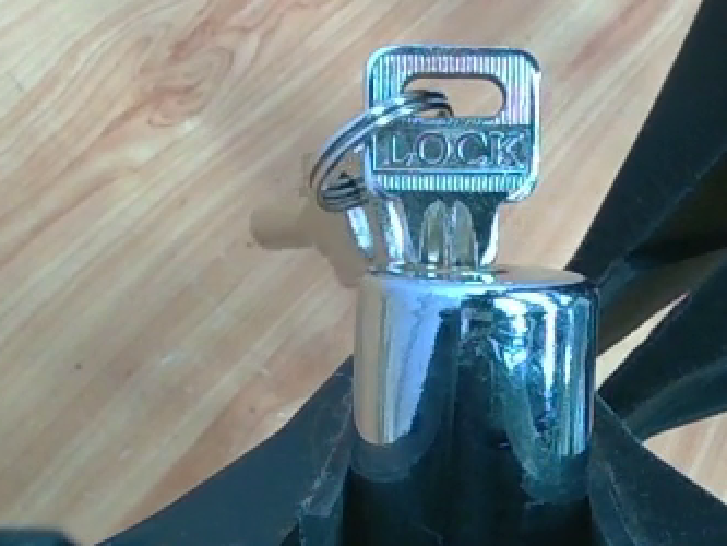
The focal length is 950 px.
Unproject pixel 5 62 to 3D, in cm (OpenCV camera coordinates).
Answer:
(-12.0, -7.1, 33.3)

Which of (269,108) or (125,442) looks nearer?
(125,442)

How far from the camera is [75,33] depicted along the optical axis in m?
0.347

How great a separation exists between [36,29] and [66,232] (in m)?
0.078

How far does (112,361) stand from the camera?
1.000 feet

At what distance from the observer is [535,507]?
8.8 cm

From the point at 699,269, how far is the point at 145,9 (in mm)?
268

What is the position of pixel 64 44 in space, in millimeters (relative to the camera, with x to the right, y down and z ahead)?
(-104, -80, 344)

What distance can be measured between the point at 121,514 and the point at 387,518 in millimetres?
216

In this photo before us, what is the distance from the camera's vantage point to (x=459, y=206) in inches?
3.86

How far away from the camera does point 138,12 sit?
0.360m

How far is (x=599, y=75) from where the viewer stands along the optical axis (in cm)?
43.5

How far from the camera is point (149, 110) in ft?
1.132

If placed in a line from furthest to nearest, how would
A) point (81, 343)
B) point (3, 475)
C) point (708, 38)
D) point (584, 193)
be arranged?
point (584, 193), point (81, 343), point (3, 475), point (708, 38)

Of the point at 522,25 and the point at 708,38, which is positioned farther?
the point at 522,25

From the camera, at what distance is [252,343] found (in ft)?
1.059

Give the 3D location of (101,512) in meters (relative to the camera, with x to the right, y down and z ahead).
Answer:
(-0.076, 0.070, 0.286)

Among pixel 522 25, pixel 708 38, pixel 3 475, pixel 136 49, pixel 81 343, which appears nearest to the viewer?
pixel 708 38

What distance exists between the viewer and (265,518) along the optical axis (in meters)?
0.086

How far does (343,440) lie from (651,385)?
5.9 centimetres

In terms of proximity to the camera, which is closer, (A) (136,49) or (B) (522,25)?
(A) (136,49)

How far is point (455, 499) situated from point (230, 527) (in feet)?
0.067

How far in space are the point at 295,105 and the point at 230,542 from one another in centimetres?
30.1
